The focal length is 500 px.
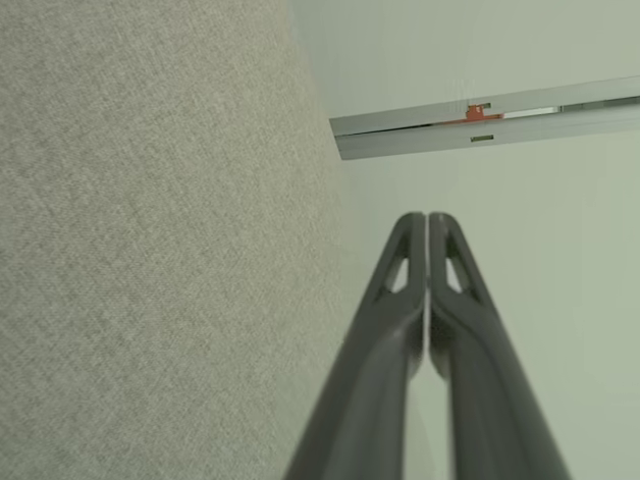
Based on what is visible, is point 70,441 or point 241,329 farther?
point 241,329

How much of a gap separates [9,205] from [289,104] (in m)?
0.21

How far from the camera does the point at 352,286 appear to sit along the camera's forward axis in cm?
43.8

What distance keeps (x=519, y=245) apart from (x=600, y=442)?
618mm

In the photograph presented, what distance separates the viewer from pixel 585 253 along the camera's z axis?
78.9cm

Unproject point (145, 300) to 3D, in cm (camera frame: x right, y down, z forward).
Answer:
(-6.7, 2.3, 21.2)

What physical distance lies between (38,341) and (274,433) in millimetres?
156

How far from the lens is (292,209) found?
33.8 centimetres

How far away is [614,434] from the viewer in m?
1.05

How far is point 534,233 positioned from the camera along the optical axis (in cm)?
79.1

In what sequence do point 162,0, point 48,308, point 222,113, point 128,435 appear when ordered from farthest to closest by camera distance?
1. point 222,113
2. point 162,0
3. point 128,435
4. point 48,308

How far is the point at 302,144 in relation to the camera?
14.29 inches

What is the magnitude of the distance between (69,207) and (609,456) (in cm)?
130.9

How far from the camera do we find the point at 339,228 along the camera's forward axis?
42.5 cm

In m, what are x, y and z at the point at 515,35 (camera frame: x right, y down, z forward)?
(0.260, -0.276, 0.612)

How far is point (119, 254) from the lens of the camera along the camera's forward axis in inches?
7.95

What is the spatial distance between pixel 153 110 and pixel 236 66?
0.265 ft

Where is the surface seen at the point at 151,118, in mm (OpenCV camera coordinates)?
(-69, -52, 220)

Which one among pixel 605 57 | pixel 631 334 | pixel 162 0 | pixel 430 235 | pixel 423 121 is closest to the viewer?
pixel 430 235

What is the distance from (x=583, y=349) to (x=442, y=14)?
0.70 meters

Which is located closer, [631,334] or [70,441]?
[70,441]

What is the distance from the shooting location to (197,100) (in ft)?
0.82

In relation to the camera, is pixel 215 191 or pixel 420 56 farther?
pixel 420 56
